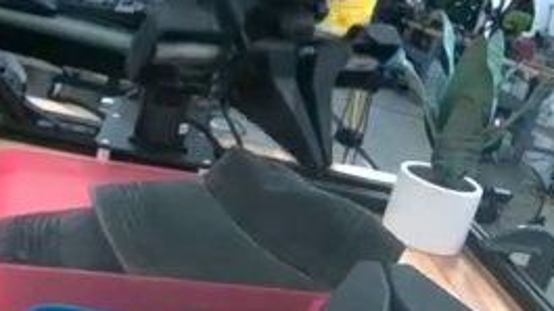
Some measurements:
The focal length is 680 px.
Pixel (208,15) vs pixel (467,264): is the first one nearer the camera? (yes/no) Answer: yes
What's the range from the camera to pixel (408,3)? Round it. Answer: Around 477 centimeters.
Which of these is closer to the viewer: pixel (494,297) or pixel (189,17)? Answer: That's pixel (189,17).
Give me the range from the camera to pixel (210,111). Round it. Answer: 81 centimeters, roughly.
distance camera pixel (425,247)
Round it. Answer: 72 centimeters.
